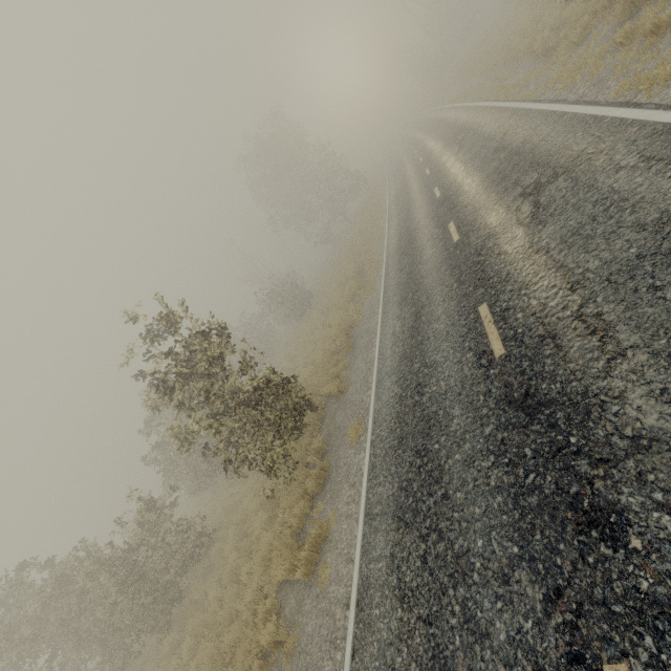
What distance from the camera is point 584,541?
9.62 ft

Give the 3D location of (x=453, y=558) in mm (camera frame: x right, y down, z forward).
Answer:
(1396, 2637, 3971)

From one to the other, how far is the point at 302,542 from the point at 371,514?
10.0 ft

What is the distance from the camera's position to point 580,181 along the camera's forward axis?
5.91 m

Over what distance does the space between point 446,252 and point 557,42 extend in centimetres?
905

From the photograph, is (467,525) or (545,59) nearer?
(467,525)

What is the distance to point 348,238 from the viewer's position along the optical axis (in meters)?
33.8

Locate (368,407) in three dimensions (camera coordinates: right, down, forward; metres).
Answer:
(0.87, 1.89, 8.83)

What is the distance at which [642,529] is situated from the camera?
2.65m

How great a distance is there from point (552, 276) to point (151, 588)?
51.7 feet

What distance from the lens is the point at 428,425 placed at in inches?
229

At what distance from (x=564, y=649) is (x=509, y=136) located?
1195 centimetres

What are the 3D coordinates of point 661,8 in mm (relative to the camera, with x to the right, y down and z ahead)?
(6959, -6981, 7172)

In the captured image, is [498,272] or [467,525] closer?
[467,525]

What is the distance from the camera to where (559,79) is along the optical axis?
372 inches

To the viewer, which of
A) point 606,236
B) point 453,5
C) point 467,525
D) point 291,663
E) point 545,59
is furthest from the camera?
point 453,5

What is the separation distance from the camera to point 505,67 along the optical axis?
16.6 m

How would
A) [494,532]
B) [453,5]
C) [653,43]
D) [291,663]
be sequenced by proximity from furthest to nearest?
[453,5] > [653,43] > [291,663] > [494,532]

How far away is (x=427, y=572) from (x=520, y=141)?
10553 mm

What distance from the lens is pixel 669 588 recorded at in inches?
92.9
